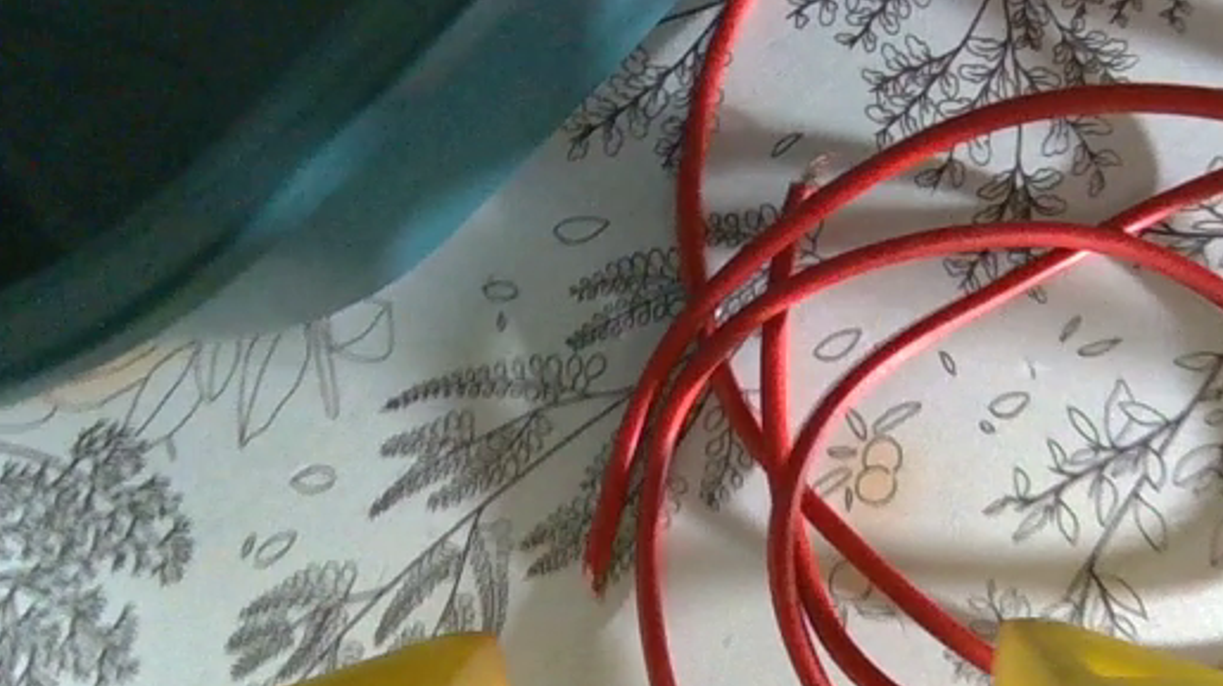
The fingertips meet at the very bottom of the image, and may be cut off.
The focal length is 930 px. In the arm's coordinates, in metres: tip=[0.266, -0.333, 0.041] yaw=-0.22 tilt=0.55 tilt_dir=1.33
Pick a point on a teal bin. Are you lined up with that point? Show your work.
Teal bin: pixel (283, 5)
Spot straight below the gripper: (746, 620)
Gap right in the picture ≈ -0.059 m
Gap up in the picture ≈ 0.081 m
Picture right, in the arm's axes = (cos(yaw), sin(yaw)) = (cos(-0.22), sin(-0.22)) = (0.976, -0.218)
Picture up, in the arm's axes = (-sin(yaw), cos(yaw)) = (0.218, 0.976)
Move = gap right * picture right + gap up * picture up = -0.059 * (0.976, -0.218) + 0.081 * (0.218, 0.976) = (-0.040, 0.092) m
Target = tip + move = (0.266, -0.333) + (-0.040, 0.092) = (0.226, -0.241) m
Distance to move = sqrt((-0.040)^2 + 0.092^2) = 0.100 m
Lined up (within 0.02 m)? 0.100 >= 0.02, so no
